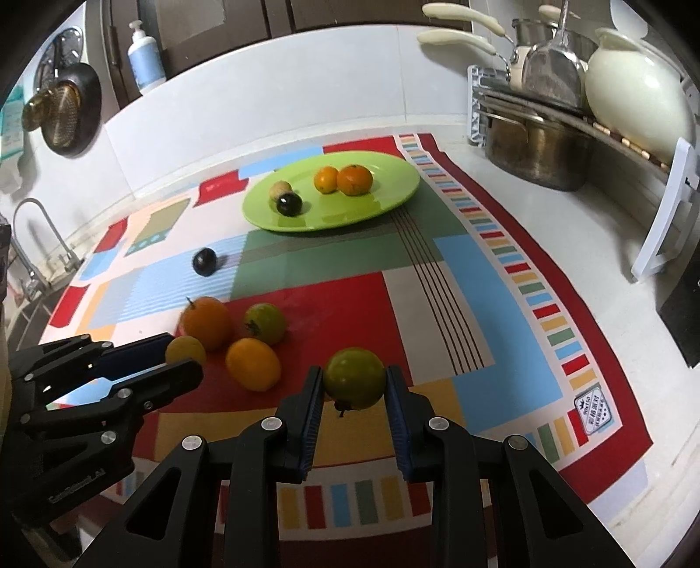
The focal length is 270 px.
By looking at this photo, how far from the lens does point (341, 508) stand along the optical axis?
0.108 metres

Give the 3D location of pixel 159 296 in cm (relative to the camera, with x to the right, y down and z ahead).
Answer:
(-21.1, -0.4, 23.8)

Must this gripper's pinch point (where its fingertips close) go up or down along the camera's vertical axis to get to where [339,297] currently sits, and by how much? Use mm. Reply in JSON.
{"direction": "up", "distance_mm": 39}

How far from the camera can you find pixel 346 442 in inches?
5.23

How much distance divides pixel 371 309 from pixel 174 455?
6.16 inches

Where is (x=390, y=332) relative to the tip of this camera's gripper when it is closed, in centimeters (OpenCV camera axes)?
(2.3, -1.5, 4.9)

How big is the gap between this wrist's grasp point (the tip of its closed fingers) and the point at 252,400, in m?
0.076

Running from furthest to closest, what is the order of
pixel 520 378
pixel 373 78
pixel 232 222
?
pixel 373 78
pixel 232 222
pixel 520 378

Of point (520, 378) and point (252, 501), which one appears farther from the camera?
point (520, 378)

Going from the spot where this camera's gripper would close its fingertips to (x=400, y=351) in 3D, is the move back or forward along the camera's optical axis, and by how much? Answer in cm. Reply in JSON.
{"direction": "forward", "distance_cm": 3.8}

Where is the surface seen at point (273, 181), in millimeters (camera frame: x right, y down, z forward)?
(-114, -168, 343)

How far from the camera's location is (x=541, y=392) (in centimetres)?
13.1

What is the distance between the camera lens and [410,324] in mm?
180

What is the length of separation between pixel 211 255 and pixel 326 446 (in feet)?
0.677

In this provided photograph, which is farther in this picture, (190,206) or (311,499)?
(190,206)

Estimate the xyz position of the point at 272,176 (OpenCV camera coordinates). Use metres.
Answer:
(-0.120, -0.182, 0.352)

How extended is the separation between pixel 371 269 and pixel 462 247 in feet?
0.284

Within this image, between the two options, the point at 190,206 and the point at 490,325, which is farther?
the point at 190,206

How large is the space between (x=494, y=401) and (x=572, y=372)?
66mm

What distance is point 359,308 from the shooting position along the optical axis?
0.194 m

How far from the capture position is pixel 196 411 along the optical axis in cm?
15.1

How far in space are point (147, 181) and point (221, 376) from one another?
1.687 feet

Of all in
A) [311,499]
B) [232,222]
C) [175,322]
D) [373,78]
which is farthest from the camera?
[373,78]

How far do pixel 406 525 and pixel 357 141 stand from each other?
0.504 m

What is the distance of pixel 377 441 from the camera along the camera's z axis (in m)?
0.132

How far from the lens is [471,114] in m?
0.370

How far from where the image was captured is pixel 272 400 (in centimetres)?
15.4
